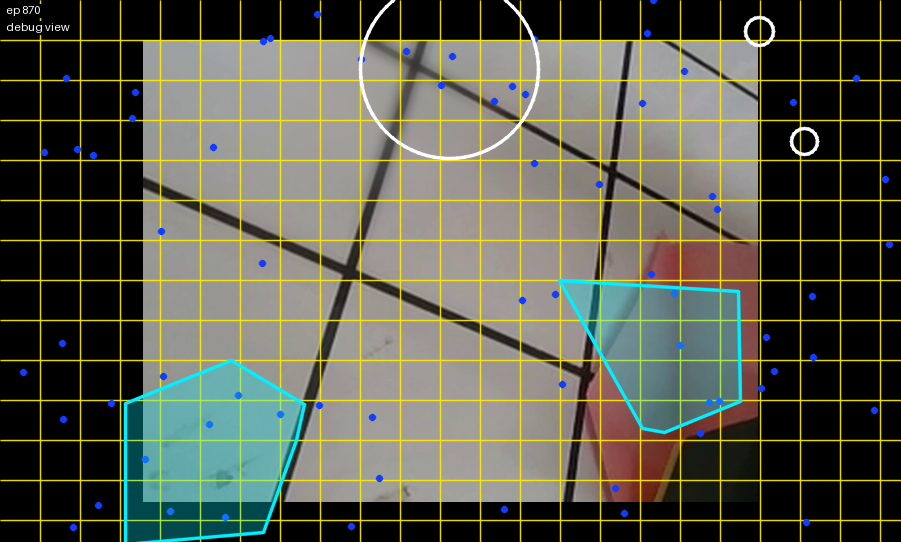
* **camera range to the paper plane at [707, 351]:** 0.320 meters
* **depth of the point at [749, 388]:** 0.314 meters
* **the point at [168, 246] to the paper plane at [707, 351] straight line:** 0.217 meters
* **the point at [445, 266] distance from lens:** 0.281 meters
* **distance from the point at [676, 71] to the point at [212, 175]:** 0.249 meters
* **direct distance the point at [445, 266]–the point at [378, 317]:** 0.036 meters
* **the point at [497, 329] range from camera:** 0.281 meters
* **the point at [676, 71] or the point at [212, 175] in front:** the point at [212, 175]
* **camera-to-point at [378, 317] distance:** 0.260 meters
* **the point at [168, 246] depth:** 0.236 meters
